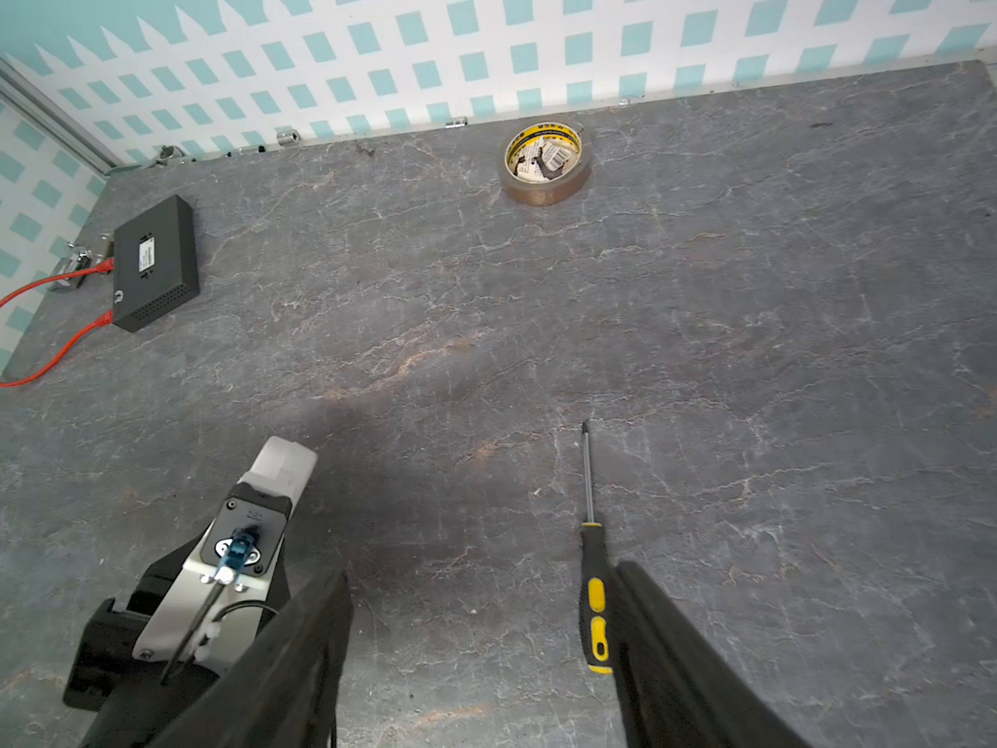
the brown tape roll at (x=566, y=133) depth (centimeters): 46.7
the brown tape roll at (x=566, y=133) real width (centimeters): 9.8
